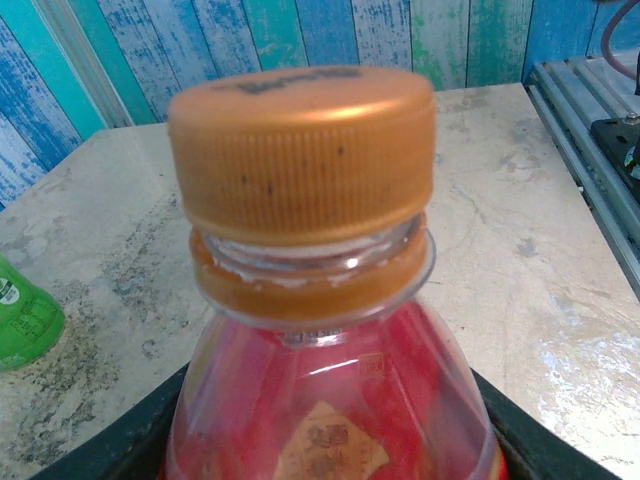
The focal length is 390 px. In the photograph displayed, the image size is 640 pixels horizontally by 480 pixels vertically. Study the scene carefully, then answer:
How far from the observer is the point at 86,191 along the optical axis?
534 mm

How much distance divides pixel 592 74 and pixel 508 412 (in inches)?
24.20

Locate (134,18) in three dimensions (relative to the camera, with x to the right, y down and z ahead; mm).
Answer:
(-305, -362, 629)

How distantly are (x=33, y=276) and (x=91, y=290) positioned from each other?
9.0cm

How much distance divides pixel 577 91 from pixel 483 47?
6.00 inches

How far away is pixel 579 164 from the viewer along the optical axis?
389 mm

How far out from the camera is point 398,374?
0.06 m

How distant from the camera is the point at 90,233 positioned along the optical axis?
452 mm

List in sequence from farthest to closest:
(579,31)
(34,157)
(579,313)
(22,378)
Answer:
1. (34,157)
2. (579,31)
3. (22,378)
4. (579,313)

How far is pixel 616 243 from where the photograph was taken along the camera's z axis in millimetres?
306

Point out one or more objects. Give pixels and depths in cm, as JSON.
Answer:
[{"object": "red bottle", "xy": [330, 400], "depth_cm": 5.9}]

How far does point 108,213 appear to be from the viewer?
1.568 ft

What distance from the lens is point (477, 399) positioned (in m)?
0.07

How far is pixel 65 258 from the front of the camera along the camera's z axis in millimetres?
423

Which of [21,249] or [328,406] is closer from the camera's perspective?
[328,406]

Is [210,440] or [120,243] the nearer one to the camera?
[210,440]

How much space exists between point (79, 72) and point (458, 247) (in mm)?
714

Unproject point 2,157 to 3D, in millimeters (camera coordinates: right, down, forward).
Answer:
(-462, -120, 559)
